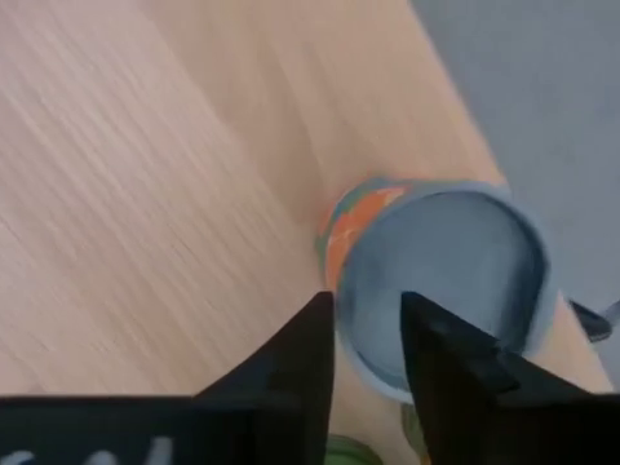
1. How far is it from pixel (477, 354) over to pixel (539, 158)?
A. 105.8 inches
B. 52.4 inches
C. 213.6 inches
B
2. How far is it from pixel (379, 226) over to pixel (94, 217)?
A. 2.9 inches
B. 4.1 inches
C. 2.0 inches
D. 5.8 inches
B
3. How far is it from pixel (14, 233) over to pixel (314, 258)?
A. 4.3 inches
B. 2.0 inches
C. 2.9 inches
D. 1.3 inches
A
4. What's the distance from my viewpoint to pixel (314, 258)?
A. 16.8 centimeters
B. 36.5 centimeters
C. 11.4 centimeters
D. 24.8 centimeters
A
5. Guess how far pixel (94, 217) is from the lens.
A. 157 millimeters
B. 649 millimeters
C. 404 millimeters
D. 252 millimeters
A
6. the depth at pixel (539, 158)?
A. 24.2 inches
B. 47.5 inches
B
